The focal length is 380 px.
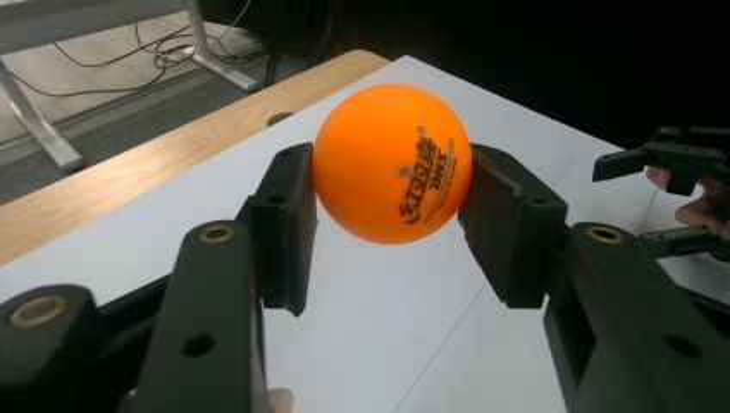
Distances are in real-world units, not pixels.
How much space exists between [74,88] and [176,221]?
182.6 cm

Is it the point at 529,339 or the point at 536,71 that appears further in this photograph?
the point at 536,71

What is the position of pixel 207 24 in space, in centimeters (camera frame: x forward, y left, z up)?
(208.4, 88.4, 102.2)

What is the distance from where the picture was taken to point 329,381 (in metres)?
0.254

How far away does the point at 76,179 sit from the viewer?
386mm

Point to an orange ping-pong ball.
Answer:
(391,164)

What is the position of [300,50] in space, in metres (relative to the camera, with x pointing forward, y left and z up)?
(1.870, 0.323, 0.783)

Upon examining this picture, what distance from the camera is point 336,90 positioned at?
1.847 feet

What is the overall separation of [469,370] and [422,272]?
0.086m

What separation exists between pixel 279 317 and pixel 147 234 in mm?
142

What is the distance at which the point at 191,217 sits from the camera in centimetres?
33.8

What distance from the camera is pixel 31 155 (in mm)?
1345

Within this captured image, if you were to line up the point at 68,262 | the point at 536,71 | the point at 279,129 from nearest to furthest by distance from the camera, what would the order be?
the point at 68,262
the point at 279,129
the point at 536,71

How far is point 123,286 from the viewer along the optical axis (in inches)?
11.21

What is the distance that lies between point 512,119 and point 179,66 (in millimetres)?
1877

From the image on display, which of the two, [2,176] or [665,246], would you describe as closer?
[665,246]

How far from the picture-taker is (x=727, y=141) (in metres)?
0.295

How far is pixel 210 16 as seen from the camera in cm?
187.2
